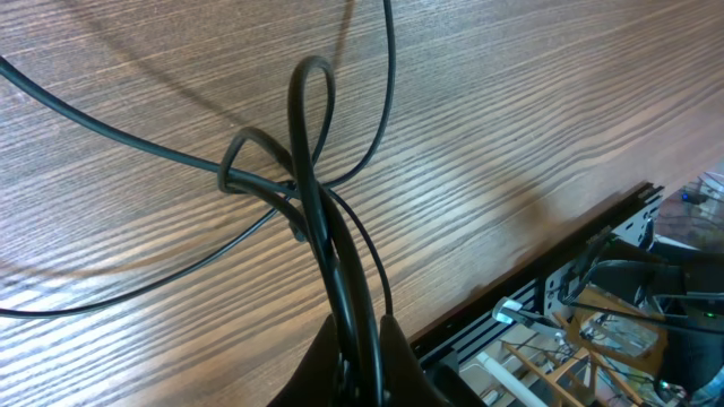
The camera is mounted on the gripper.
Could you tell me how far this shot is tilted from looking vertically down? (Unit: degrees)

37°

